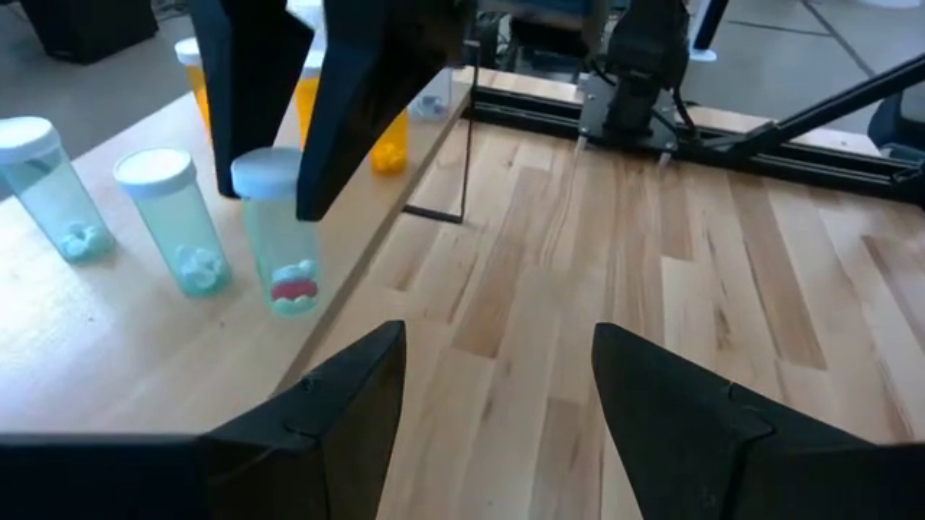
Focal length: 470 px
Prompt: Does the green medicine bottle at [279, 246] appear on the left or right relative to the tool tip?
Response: left

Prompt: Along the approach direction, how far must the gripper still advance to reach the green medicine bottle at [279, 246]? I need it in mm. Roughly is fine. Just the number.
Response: 61

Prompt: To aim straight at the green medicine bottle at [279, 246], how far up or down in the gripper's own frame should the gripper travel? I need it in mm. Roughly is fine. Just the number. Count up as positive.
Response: +5

